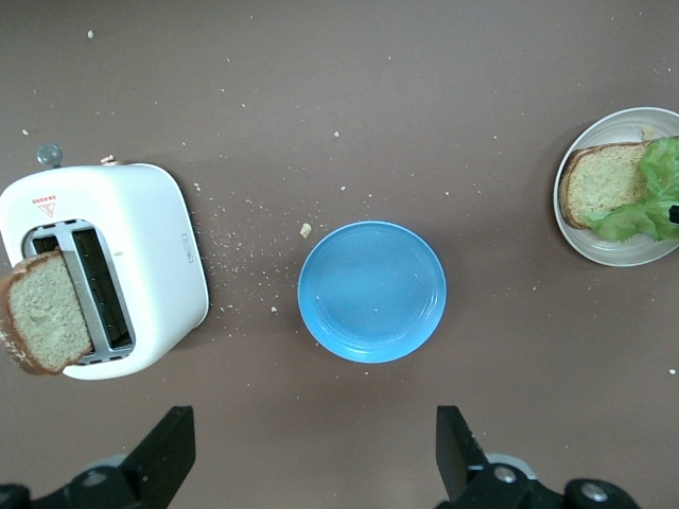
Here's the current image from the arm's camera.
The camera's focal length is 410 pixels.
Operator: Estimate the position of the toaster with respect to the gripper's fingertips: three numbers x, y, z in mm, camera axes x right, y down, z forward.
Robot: (-210, -100, 234)
